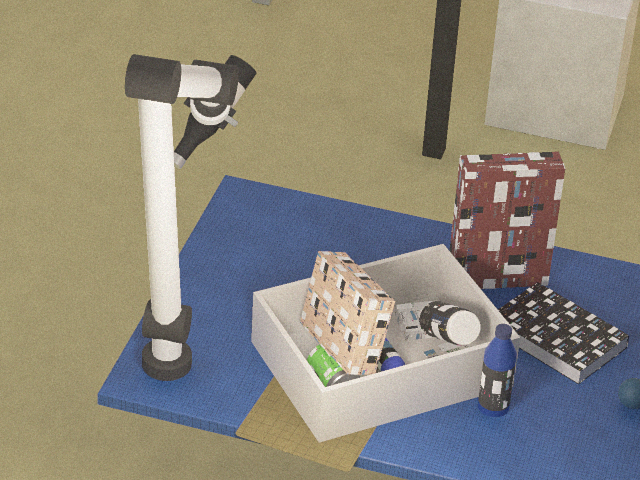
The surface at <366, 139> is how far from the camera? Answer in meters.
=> 5.61 metres
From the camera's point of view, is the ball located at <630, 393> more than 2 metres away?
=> Yes
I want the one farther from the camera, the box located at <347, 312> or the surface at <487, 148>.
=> The surface at <487, 148>
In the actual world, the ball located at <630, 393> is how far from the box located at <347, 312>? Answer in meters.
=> 0.54 metres
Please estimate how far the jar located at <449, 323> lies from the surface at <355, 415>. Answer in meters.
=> 0.25 metres
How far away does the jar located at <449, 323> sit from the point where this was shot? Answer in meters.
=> 3.78 metres
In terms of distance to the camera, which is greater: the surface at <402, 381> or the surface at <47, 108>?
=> The surface at <47, 108>
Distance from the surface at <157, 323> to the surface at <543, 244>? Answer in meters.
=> 0.79 metres
